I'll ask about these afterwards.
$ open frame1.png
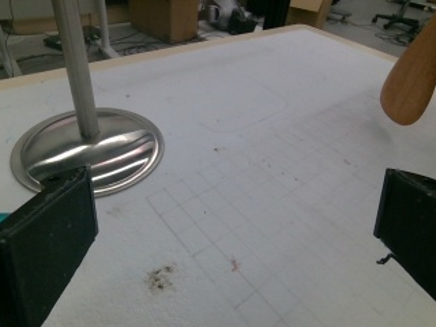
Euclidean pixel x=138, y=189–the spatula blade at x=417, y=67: 32.0cm
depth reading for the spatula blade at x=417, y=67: 32.5cm
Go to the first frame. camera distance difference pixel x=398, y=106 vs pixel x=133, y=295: 15.1cm
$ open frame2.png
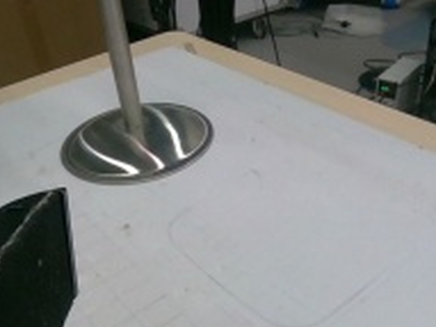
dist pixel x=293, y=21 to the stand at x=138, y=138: 249.1cm
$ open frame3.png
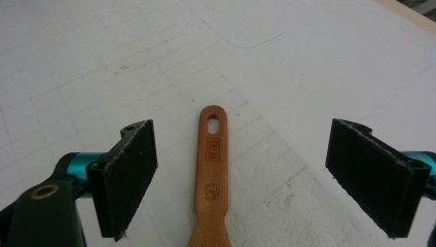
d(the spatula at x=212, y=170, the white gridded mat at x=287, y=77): 12.9cm
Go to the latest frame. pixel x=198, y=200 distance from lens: 16.0cm
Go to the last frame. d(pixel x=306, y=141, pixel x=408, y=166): 13.6cm
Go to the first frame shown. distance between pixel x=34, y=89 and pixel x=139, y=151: 20.4cm
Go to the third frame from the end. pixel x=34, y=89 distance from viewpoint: 38.5cm
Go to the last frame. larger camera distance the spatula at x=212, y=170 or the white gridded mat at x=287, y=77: the white gridded mat
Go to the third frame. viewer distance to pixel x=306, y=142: 19.5cm
